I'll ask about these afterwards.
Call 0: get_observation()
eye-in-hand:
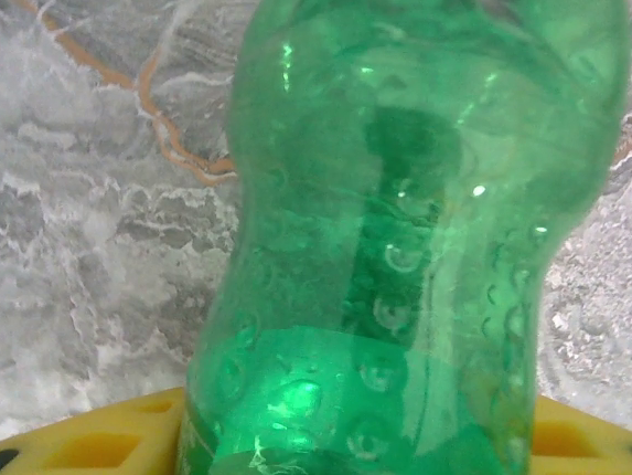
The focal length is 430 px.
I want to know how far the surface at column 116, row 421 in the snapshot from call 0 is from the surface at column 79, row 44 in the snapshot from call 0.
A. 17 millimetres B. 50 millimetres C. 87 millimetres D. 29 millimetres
C

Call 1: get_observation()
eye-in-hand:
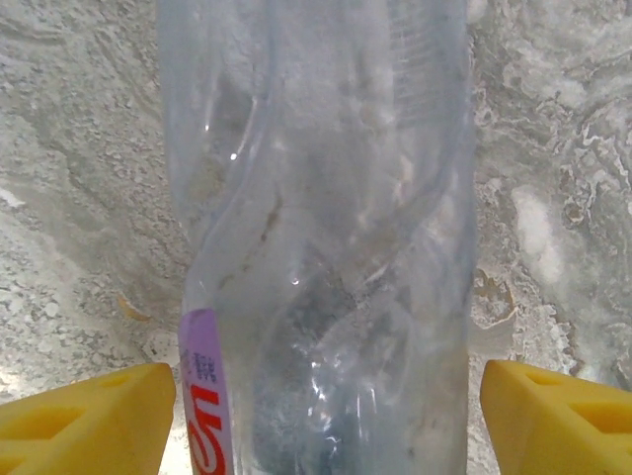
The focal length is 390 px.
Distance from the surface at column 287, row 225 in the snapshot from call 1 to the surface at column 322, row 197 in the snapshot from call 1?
12 millimetres

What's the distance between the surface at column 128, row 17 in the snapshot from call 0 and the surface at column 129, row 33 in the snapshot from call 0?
4 millimetres

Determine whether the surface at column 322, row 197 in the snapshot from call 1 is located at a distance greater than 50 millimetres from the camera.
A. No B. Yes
B

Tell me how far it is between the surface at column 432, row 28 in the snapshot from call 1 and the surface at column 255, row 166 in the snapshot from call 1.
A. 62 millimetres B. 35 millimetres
A

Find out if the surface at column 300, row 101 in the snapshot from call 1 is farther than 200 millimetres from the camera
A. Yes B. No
B

